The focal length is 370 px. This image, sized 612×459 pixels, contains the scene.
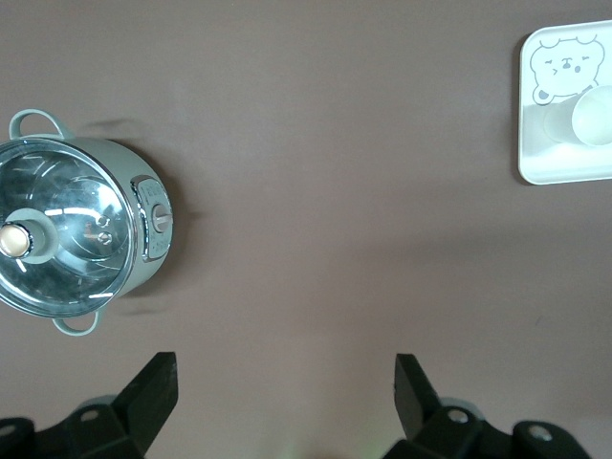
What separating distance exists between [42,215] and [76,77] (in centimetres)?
25.3

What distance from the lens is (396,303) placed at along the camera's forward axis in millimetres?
618

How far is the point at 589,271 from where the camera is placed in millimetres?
594

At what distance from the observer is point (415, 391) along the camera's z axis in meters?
0.120

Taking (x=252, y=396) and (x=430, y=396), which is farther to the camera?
(x=252, y=396)

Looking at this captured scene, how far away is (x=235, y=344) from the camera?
64.6 cm

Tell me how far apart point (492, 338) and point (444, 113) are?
0.379 metres

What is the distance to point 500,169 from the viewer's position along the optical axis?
56.9 centimetres

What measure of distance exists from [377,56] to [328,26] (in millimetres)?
84

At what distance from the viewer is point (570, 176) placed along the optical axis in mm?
563

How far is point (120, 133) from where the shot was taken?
0.583 m

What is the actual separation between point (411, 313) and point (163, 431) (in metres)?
0.507

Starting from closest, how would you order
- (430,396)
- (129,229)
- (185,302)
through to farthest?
(430,396) → (129,229) → (185,302)

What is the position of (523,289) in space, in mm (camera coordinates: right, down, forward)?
(352, 91, 604)

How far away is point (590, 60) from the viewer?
0.533 meters

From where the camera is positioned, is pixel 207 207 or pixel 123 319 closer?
pixel 207 207

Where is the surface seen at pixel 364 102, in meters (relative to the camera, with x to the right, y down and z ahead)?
(0.084, -0.198, 0.558)
